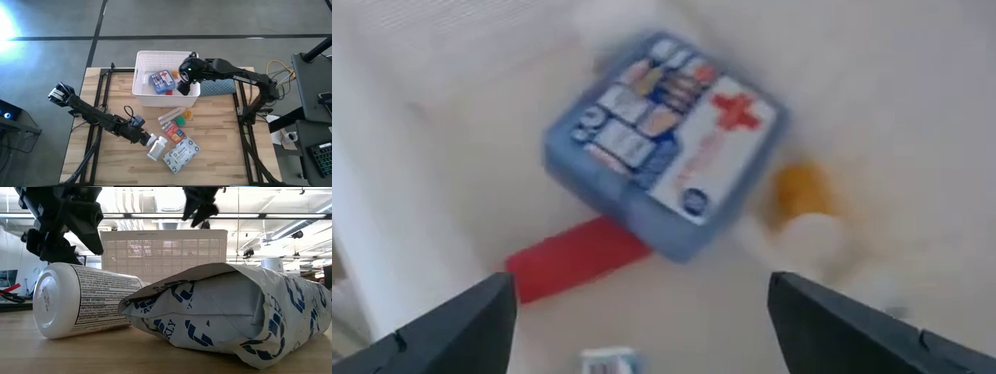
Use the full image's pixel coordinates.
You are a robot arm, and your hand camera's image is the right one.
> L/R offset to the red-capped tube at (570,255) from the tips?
left by 42 mm
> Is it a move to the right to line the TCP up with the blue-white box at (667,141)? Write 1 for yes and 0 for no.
1
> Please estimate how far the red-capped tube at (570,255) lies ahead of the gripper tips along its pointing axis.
225 mm
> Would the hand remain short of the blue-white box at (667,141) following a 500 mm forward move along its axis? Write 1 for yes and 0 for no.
0
